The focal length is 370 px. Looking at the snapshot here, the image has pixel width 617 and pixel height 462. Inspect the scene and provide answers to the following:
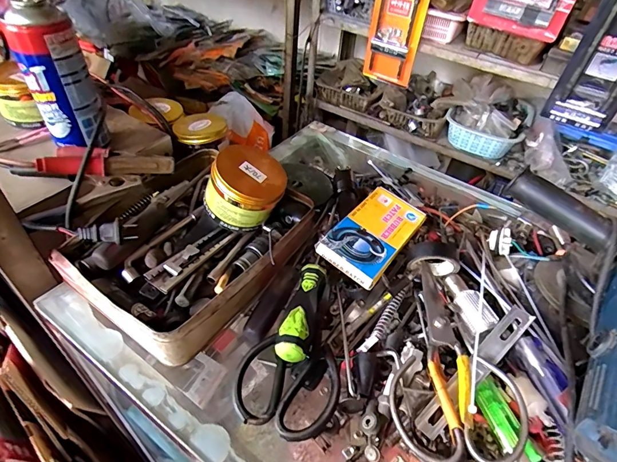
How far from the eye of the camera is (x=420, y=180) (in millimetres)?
607

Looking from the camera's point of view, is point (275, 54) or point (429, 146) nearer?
point (429, 146)

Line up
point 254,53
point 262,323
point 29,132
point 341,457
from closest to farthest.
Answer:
point 341,457, point 262,323, point 29,132, point 254,53

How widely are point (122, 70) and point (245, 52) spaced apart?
0.819 metres

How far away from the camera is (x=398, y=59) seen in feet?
3.372

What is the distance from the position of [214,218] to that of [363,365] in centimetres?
22.9

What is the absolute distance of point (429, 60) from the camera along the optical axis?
4.095 ft

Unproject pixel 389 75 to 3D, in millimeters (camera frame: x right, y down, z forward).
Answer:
(231, -443, 1065)

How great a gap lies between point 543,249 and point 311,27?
95.8 centimetres

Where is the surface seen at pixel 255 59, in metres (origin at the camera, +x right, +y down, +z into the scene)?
(-0.206, -0.668, 1.456)

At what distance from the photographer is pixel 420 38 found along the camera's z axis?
3.217 ft

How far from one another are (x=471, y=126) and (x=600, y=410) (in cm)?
96.0

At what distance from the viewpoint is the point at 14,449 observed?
26.86 inches

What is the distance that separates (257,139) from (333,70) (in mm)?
374

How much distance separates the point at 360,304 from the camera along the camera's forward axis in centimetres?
41.9

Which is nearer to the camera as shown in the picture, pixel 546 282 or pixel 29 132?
pixel 546 282

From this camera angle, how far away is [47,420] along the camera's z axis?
0.653 metres

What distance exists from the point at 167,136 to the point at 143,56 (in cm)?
126.3

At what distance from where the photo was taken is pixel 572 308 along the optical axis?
41.4cm

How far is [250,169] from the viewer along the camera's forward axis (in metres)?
0.414

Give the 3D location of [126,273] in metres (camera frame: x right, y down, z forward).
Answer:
(-0.185, 0.043, 0.380)

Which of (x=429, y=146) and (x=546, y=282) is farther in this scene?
(x=429, y=146)

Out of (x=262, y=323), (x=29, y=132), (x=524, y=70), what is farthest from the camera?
(x=524, y=70)
